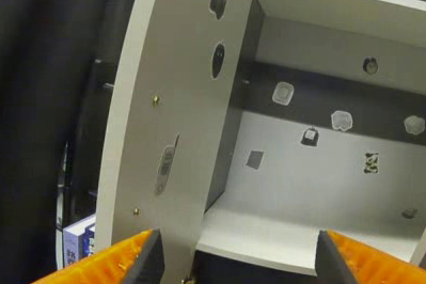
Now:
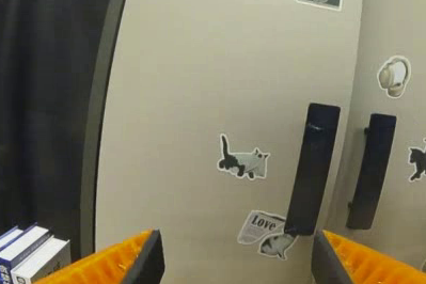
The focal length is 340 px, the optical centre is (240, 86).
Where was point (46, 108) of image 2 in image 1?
hidden
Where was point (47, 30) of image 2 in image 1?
hidden
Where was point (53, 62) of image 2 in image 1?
hidden
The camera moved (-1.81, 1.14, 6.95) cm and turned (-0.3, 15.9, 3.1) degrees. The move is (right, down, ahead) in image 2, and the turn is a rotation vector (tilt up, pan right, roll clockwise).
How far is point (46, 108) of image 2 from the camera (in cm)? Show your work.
Same point in image 1: hidden, so can't triangulate
Depth by eye: about 64.2 cm
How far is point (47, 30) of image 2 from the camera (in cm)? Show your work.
Same point in image 1: hidden, so can't triangulate
Depth by eye: about 64.0 cm
